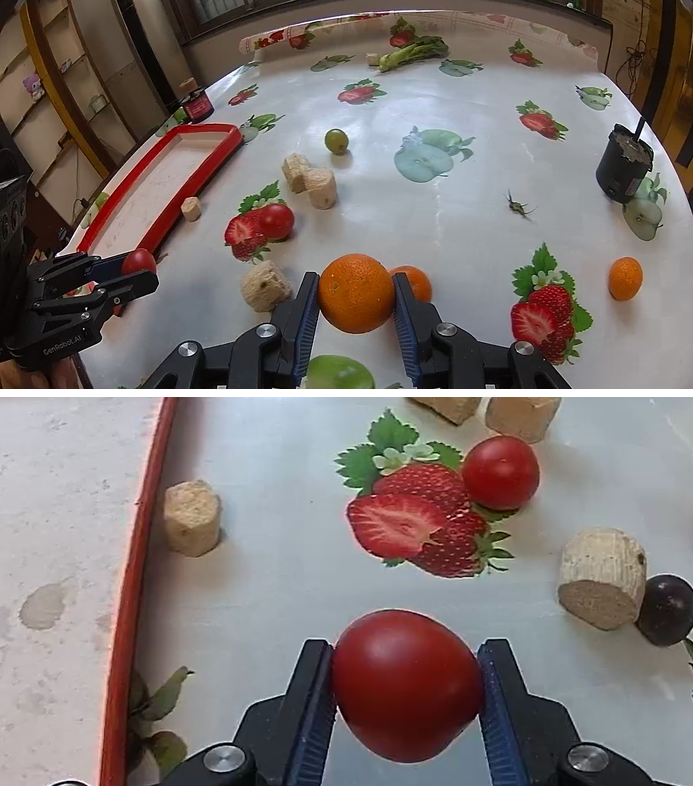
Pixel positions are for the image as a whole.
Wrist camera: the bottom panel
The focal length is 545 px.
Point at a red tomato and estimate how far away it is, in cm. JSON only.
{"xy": [404, 687], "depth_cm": 10.3}
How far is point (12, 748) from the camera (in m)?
0.139
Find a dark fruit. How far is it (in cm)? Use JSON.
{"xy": [667, 610], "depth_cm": 18.8}
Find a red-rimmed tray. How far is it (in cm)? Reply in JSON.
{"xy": [143, 499], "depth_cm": 17.9}
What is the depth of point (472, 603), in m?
0.204
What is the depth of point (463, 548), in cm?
22.0
